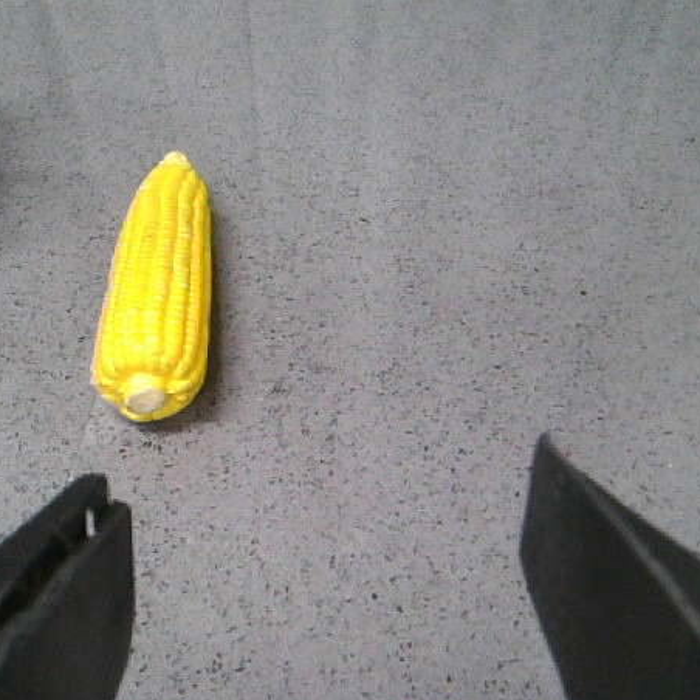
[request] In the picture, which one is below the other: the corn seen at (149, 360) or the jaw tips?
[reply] the jaw tips
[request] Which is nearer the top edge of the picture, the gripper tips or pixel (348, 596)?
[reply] the gripper tips
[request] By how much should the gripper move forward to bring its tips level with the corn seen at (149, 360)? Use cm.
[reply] 18.5 centimetres
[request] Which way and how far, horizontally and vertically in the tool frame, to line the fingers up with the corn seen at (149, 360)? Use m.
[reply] 0.069 metres left; 0.055 metres down
